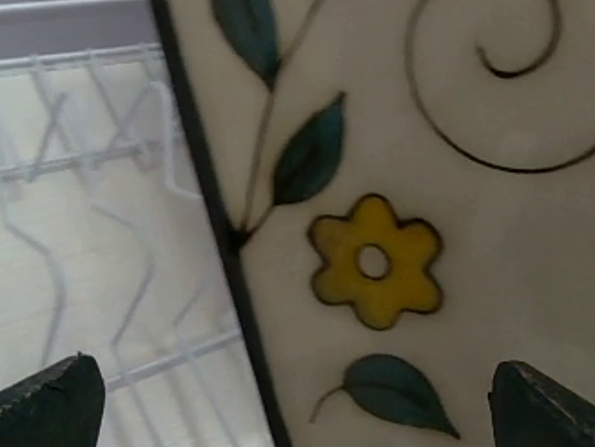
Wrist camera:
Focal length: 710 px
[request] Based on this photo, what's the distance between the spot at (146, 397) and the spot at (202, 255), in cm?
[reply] 8 centimeters
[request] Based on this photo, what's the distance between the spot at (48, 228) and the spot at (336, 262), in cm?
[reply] 19 centimeters
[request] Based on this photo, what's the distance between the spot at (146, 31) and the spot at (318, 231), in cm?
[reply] 26 centimeters
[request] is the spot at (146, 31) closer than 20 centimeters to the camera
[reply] Nope
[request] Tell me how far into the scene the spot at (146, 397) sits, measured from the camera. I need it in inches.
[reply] 12 inches
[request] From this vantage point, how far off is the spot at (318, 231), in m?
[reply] 0.18 meters
